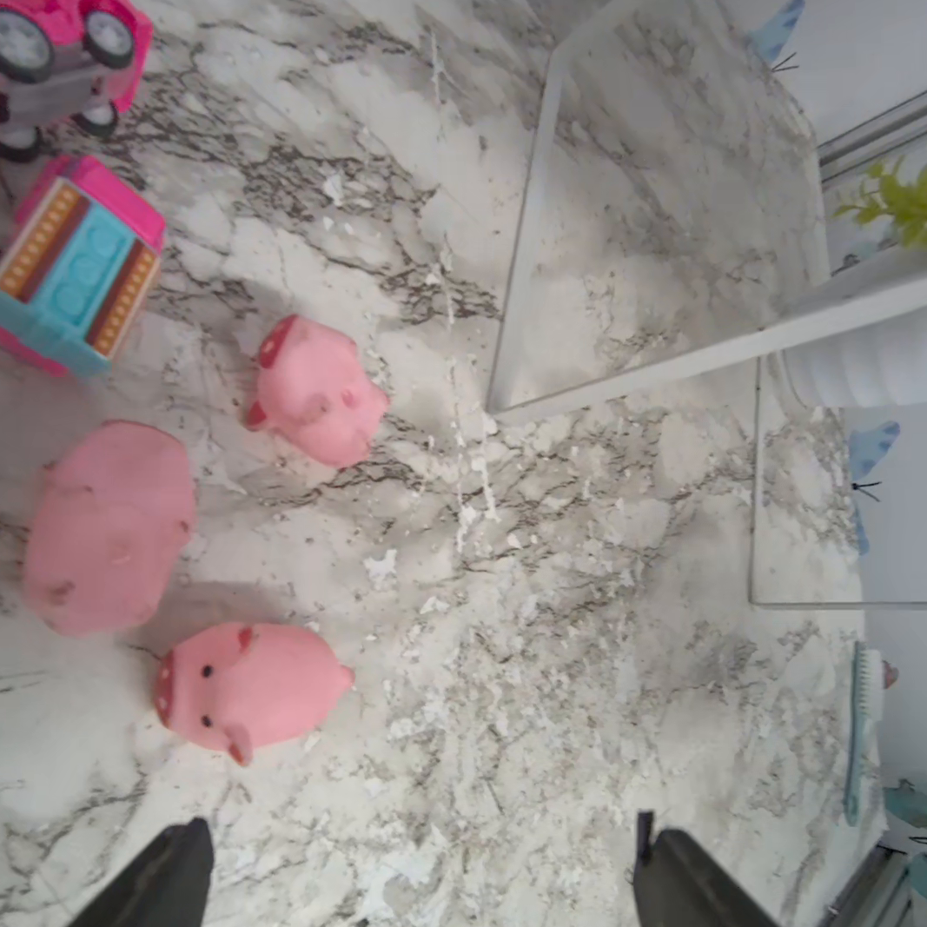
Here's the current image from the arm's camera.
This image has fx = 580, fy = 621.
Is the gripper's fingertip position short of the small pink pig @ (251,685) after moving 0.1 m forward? no
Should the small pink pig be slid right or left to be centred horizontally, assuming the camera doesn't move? right
